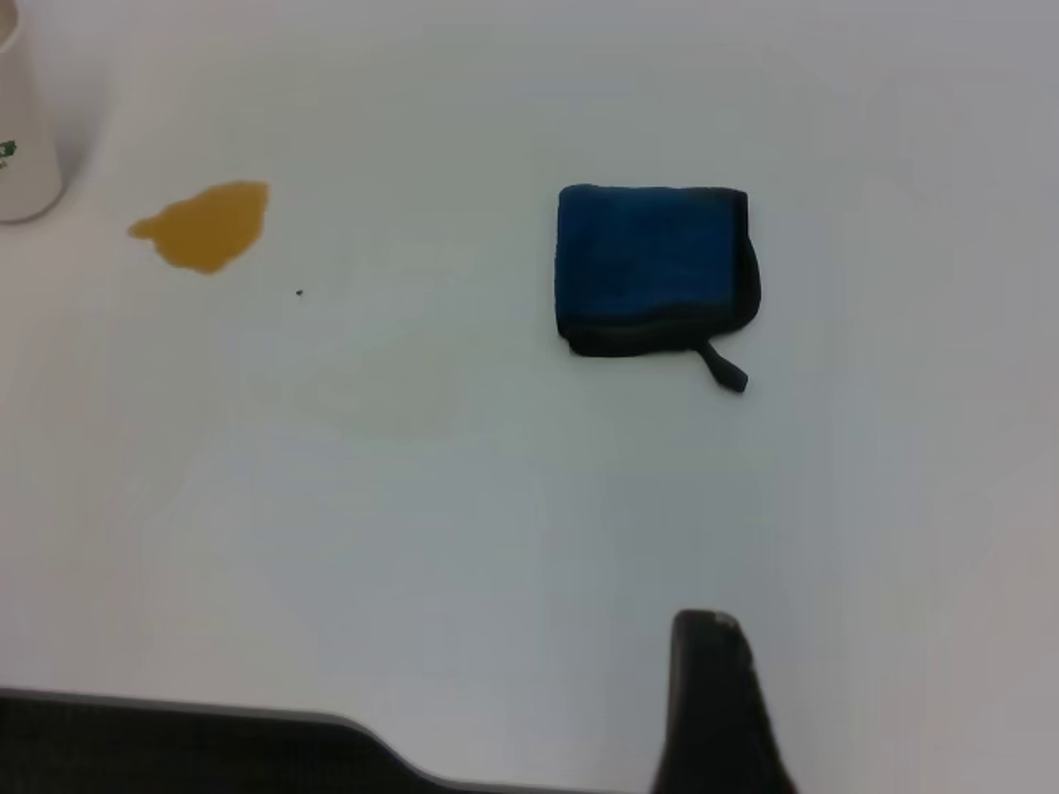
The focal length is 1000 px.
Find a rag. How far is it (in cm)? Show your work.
Location: (654, 263)
Edges: (554, 285), (759, 291)
Size in the image = √((759 − 554)² + (291 − 285)²) = 205 px
Physical size ≈ 11.8 cm
Distance from the camera = focal length × physical size ÷ size in the image = 1000 × 11.8 ÷ 205 = 57.6 cm
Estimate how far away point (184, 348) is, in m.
0.575
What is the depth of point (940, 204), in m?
0.619
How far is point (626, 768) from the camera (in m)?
0.452
